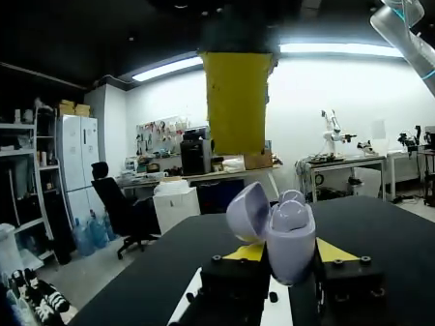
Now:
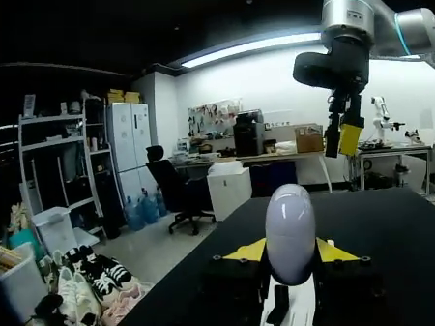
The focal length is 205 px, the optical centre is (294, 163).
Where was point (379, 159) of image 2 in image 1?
[331, 172]
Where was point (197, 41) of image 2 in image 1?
[149, 53]
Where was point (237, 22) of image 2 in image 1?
[189, 34]
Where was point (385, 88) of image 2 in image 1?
[335, 101]
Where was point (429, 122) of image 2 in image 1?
[382, 132]
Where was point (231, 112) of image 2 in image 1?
[178, 129]
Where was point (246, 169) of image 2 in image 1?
[194, 189]
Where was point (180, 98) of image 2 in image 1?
[129, 114]
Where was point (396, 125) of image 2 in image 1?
[348, 137]
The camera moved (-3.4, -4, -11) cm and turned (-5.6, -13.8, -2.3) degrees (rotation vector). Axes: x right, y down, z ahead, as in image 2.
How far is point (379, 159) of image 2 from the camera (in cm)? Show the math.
Same point in image 1: (331, 172)
Lens distortion: too large to triangulate
Depth by eye ≈ 309.6 cm
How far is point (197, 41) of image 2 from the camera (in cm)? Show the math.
Same point in image 1: (149, 53)
Lens distortion: too large to triangulate
Depth by eye ≈ 284.6 cm
